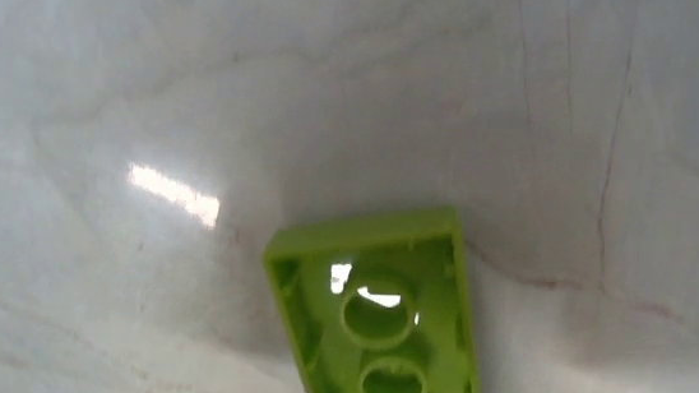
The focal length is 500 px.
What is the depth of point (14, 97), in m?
0.08
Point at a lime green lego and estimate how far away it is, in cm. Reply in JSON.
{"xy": [370, 289], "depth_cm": 8.6}
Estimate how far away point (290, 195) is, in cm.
8.9
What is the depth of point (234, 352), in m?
0.11
